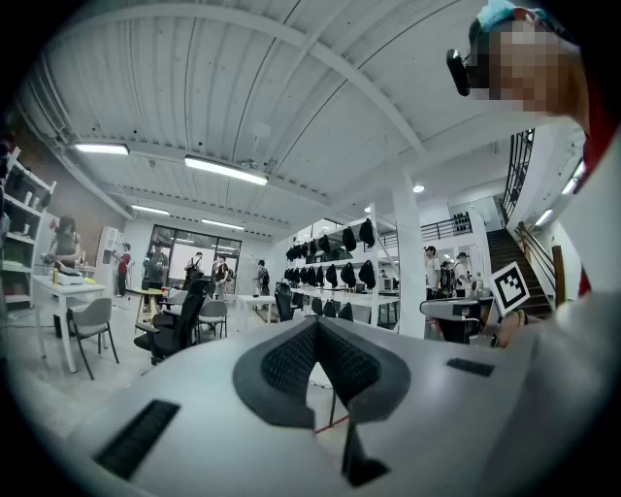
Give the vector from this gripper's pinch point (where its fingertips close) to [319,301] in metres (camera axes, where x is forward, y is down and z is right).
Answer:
(1.712, 0.664, 0.068)

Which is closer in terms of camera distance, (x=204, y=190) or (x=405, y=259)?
(x=405, y=259)

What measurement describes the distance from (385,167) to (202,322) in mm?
3641

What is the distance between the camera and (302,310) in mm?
2189

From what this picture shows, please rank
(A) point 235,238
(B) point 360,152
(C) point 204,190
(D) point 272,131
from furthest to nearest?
(A) point 235,238 → (C) point 204,190 → (B) point 360,152 → (D) point 272,131

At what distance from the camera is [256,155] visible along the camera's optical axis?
6.231ft

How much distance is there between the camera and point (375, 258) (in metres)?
1.311

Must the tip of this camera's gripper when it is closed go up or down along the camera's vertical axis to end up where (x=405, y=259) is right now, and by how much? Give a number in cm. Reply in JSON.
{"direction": "down", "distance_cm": 10.0}

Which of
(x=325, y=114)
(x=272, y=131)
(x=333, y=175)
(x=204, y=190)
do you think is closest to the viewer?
(x=325, y=114)

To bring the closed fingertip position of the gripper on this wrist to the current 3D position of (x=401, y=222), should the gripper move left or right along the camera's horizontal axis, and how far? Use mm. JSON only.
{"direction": "right", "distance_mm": 1048}

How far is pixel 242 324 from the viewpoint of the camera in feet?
9.820

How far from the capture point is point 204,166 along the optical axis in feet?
5.051

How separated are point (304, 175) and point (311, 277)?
1693 millimetres

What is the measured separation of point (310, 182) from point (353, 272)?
1.868 metres

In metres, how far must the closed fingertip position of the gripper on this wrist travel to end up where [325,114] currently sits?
1.916

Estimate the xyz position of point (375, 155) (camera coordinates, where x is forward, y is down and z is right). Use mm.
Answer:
(1810, -1297, 875)

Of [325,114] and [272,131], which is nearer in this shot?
[325,114]

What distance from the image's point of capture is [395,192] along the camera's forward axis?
67.72 inches

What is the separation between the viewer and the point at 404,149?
160.8 cm

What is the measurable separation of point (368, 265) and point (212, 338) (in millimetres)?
2826

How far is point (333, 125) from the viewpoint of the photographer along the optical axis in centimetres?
142.3

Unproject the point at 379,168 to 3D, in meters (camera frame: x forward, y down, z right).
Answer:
(1.973, -1.192, 1.009)

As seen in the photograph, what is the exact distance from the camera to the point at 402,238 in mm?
1567

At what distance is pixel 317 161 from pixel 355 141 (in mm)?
640

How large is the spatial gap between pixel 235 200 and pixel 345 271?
3.110m

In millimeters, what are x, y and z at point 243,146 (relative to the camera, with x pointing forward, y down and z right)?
(1702, -1411, -996)
